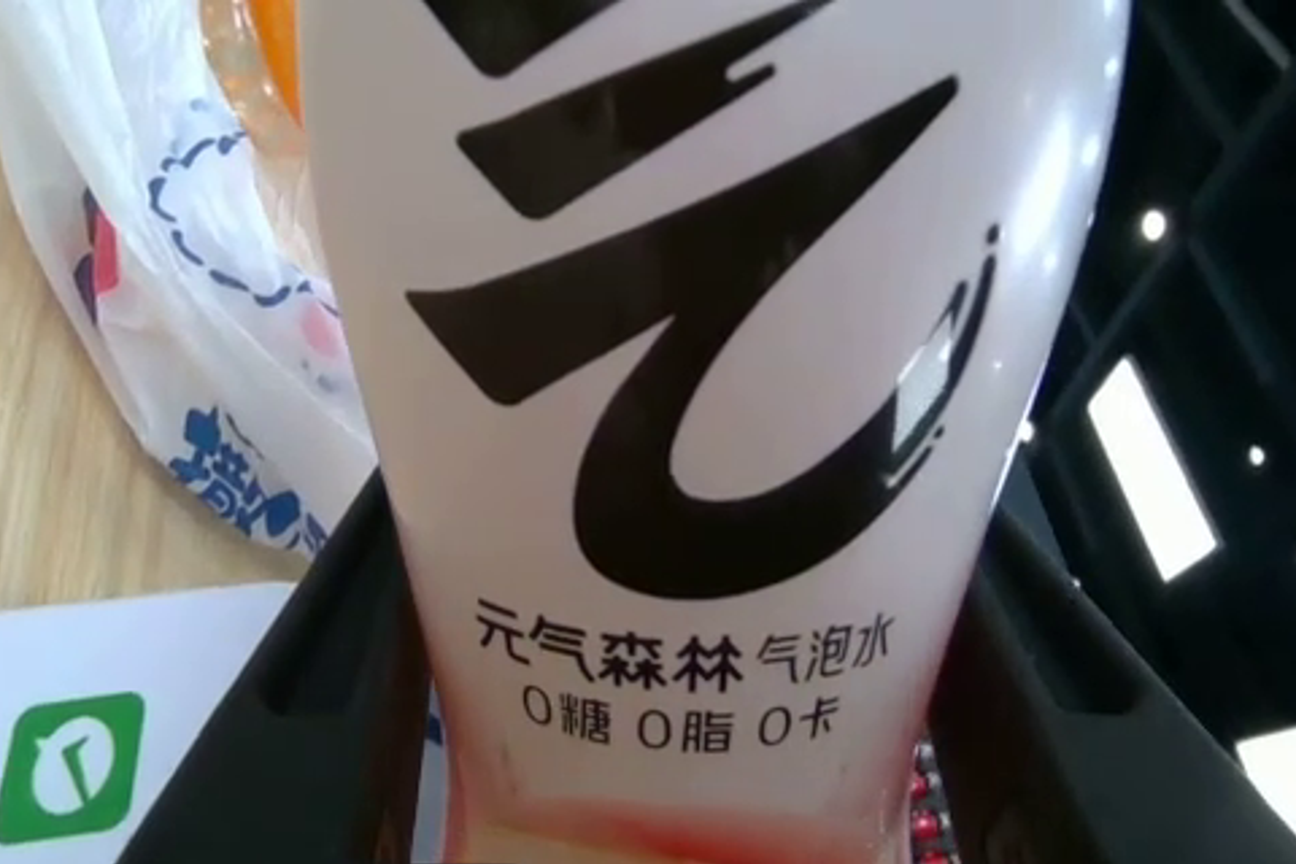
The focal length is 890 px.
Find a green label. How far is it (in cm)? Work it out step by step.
Location: (71, 770)
Opposite edges: (59, 838), (78, 699)
Apparent span = √((78 − 59)² + (838 − 699)²) = 140 px
Physical span ≈ 1.8 cm
Depth = focal length × physical span / apparent span = 890 × 1.8 / 140 = 11.4 cm
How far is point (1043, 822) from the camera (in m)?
0.075
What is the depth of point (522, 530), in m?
0.074
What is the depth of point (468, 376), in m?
0.068
